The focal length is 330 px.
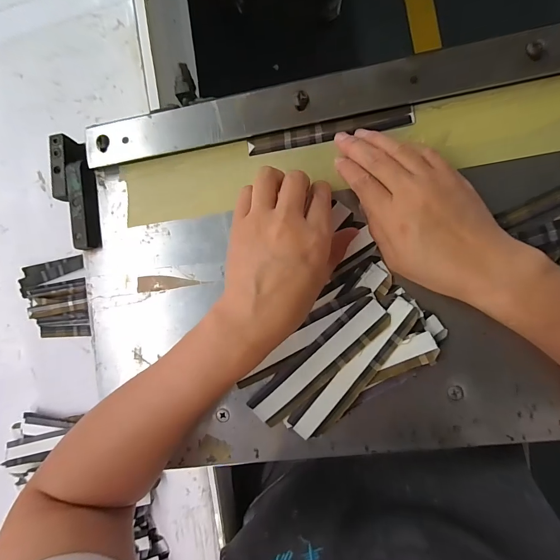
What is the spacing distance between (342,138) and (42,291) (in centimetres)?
42.8

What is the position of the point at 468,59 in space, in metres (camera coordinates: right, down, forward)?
(0.151, -0.177, 0.266)

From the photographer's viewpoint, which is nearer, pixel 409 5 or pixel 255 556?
pixel 255 556

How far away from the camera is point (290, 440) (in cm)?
28.9

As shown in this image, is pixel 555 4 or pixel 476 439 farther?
pixel 555 4

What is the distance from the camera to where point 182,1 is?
1.893ft

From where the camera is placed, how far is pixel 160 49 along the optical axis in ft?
1.49

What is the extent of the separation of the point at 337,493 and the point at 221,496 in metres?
0.20

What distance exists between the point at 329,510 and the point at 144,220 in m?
0.31

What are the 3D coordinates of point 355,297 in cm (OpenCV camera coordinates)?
(6.4, 1.4, 28.2)

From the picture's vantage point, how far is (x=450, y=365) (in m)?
0.28

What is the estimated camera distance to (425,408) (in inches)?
10.81

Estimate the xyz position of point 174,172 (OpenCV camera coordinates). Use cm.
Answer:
(-9.6, -9.8, 30.2)

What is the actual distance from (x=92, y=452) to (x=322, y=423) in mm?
176

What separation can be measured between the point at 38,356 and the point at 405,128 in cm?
54.5

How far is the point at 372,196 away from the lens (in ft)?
0.83

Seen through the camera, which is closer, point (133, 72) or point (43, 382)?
point (133, 72)

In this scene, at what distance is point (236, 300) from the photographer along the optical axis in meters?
0.23

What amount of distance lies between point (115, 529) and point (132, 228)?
245 millimetres

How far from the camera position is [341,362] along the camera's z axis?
27.7 centimetres

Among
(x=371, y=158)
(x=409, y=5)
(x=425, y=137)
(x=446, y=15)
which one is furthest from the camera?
(x=446, y=15)

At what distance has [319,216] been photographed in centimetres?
23.2

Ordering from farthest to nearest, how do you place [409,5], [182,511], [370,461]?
1. [409,5]
2. [182,511]
3. [370,461]
